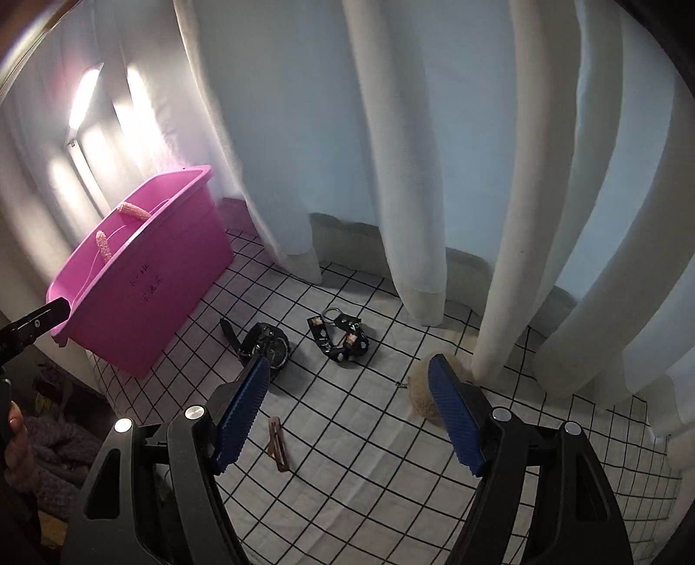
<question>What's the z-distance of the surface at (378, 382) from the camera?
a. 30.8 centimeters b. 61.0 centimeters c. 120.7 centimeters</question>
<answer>a</answer>
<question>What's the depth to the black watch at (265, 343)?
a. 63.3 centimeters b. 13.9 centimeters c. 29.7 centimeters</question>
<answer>c</answer>
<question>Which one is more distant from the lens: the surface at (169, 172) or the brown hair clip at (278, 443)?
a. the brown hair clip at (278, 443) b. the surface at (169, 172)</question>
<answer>b</answer>
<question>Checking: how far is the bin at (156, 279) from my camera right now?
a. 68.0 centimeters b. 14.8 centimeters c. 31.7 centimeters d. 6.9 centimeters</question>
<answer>c</answer>
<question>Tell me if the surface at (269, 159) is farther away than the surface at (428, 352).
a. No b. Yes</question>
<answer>a</answer>
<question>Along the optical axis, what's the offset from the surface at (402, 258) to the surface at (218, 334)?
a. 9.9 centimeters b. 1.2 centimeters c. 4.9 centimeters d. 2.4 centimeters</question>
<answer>a</answer>
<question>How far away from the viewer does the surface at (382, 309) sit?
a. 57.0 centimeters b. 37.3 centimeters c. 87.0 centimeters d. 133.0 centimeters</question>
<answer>b</answer>
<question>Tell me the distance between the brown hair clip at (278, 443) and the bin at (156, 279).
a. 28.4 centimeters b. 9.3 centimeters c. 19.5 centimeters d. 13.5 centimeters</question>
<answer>a</answer>
